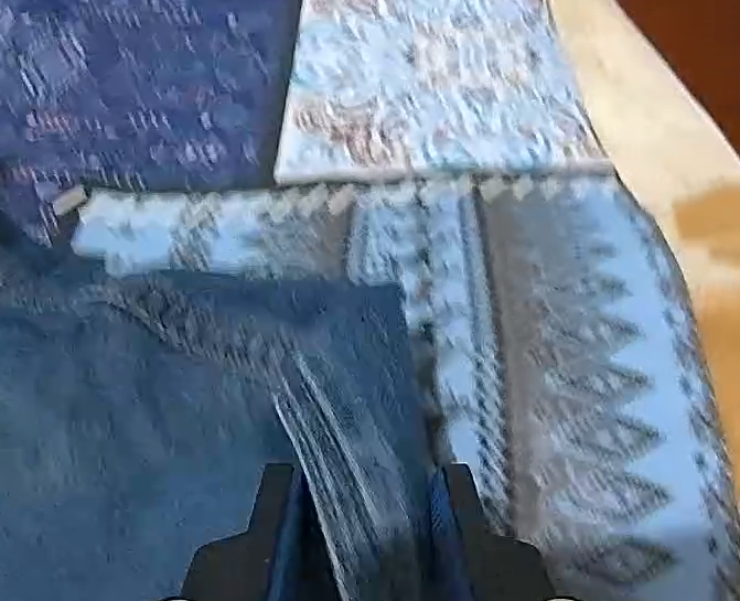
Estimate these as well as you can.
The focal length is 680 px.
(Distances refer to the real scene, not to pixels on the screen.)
- Tell me how far it is between pixel column 711, row 591 and pixel column 527, row 314. Answer in a sentence.
- The 3D distance between pixel column 711, row 591 and pixel column 527, row 314 comes to 82 mm.
- Distance of pixel column 367, row 195 from the lens? Answer in a sentence.
- From the viewpoint of this photo, pixel column 367, row 195 is 216 mm away.
- Work out how much farther pixel column 59, row 10 lies from the camera than pixel column 94, row 298 does. Answer in a sentence.
- Behind pixel column 94, row 298, at a greater camera distance, sits pixel column 59, row 10, by 126 mm.
